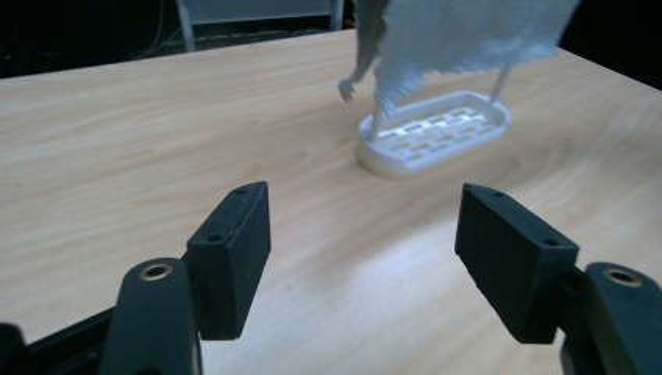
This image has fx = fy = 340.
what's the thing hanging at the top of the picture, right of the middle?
a light grey cloth
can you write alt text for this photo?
an open black gripper faces a small white rack with a cloth draped over it on a wooden table.
which one closer to camera, the rack at column 434, row 133 or the cloth at column 459, row 38?
cloth
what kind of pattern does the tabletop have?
light wood grain
